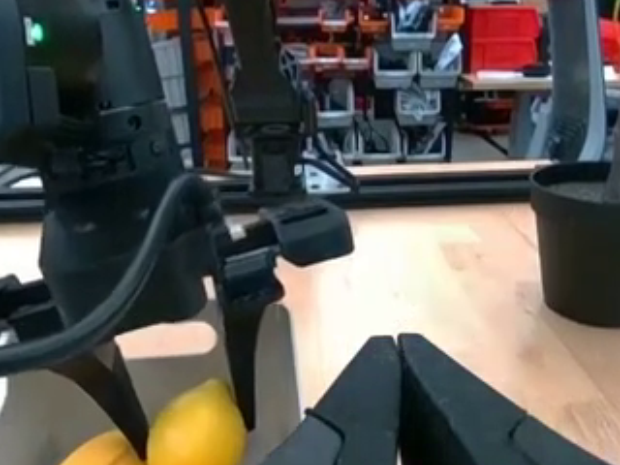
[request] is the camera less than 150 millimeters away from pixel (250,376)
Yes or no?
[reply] No
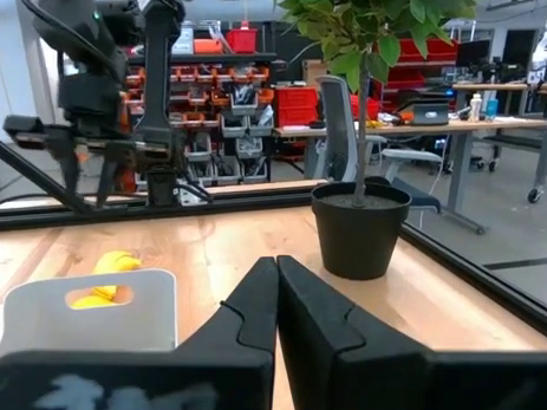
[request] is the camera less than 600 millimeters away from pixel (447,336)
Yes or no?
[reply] Yes
